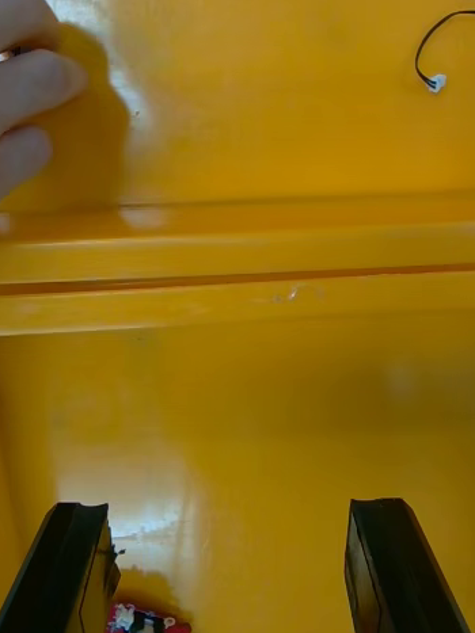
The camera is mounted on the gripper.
Between the spot at pixel 0,465 and the spot at pixel 367,63, the object deeper in the scene is the spot at pixel 0,465.
The camera depth at the spot at pixel 463,452 is 0.281 metres.
The distance between the lens and the spot at pixel 447,205 is 0.222 metres.
